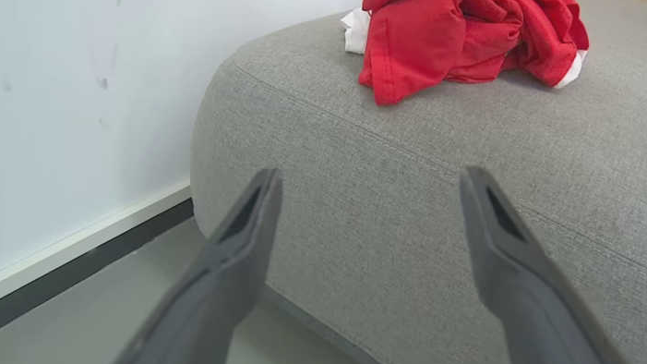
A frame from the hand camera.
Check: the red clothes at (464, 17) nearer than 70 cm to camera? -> Yes.
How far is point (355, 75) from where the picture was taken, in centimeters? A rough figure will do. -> Estimated at 42 cm.
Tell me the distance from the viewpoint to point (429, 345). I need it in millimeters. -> 393 mm, roughly.
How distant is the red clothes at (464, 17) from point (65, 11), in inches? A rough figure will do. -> Approximately 15 in.
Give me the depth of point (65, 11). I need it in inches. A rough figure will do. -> Point (65, 11) sits about 18 in away.
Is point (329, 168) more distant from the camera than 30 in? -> No.
